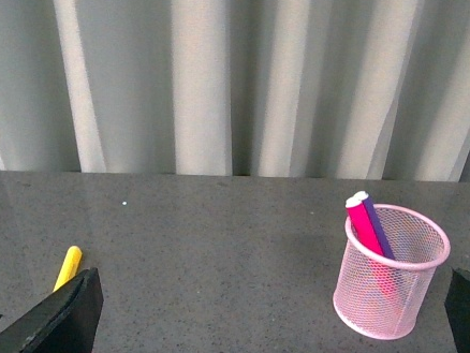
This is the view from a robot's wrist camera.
How far should the end effector advance along its axis to be level with the yellow marker at 74,254? (Unit: millimeters)
300 mm.

Does reaching the yellow marker at 74,254 mean moving the hand left or right?
Left.

